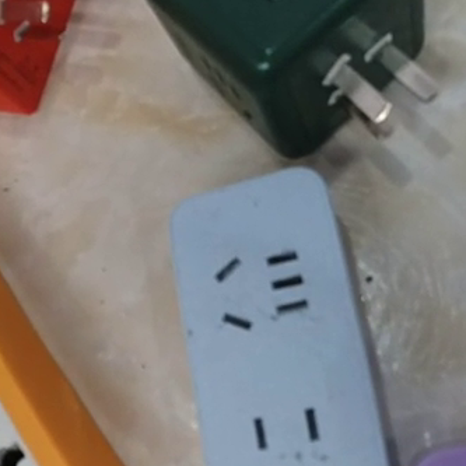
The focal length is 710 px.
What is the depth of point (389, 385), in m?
0.19
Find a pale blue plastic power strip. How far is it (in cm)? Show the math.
Pixel: (281, 386)
Endpoints: (193, 392), (372, 364)
Span in pixels = √((372 − 193)² + (392 − 364)²) = 181 px
Real span ≈ 4.4 cm
Depth = focal length × real span / span in pixels = 710 × 4.4 / 181 = 17.3 cm
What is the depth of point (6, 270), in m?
0.24
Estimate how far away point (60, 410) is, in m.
0.20
